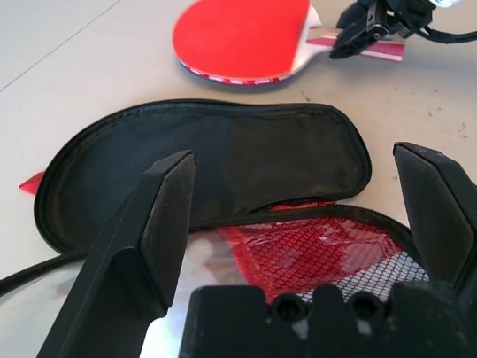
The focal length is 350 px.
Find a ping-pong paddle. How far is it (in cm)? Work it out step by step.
Location: (253, 35)
Endpoints: (173, 35), (335, 35)
Apparent size = 335 - 173 = 162 px
Physical size ~ 19.1 cm
Depth = focal length * physical size / apparent size = 350 * 19.1 / 162 = 41.3 cm
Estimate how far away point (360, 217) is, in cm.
24.4
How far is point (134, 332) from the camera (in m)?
0.08
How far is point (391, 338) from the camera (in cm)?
5.7
